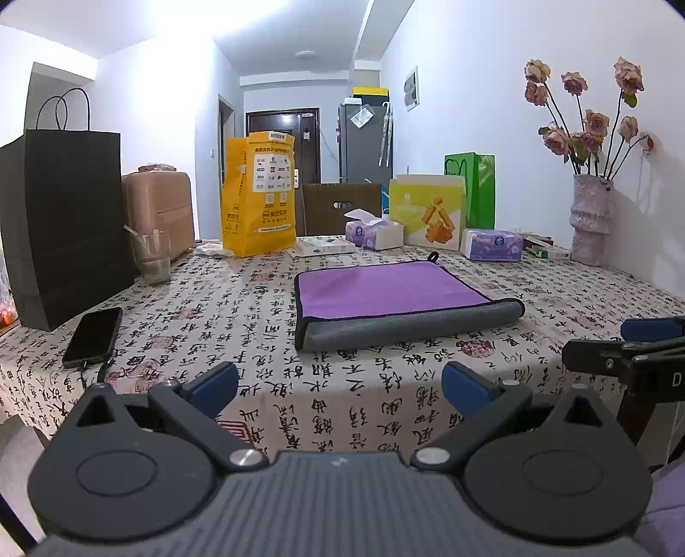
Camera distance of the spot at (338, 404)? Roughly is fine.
0.27 metres.

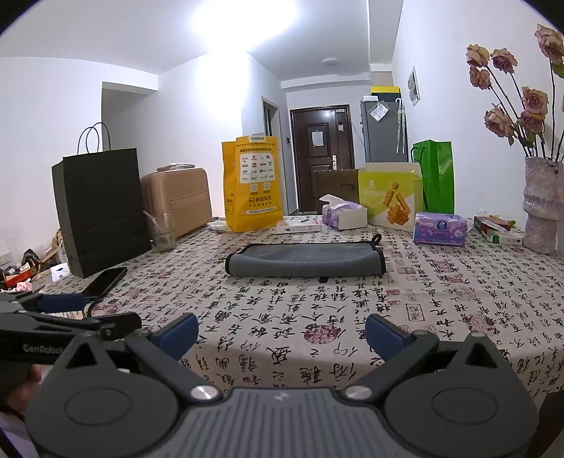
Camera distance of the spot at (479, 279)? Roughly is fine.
0.37 metres.

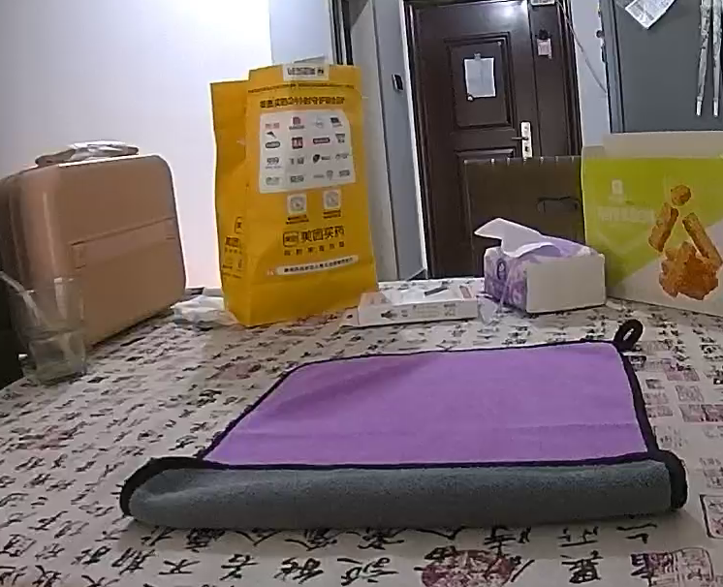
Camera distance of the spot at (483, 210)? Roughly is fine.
1.56 metres.

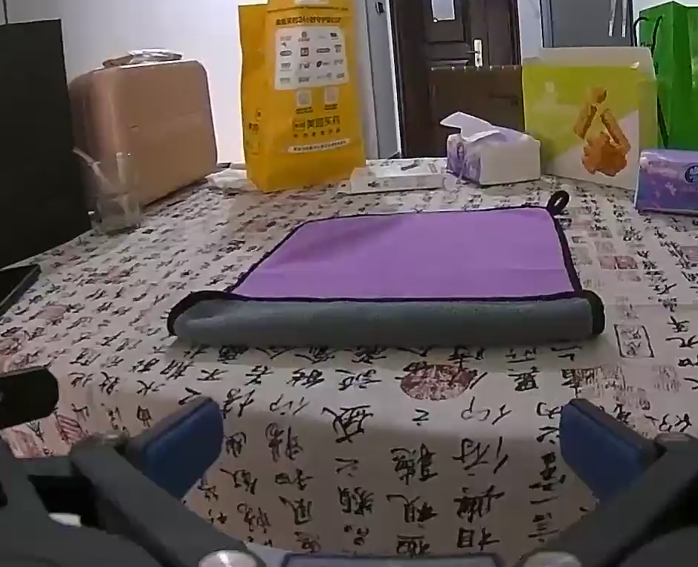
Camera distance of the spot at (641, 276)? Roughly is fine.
0.41 metres.

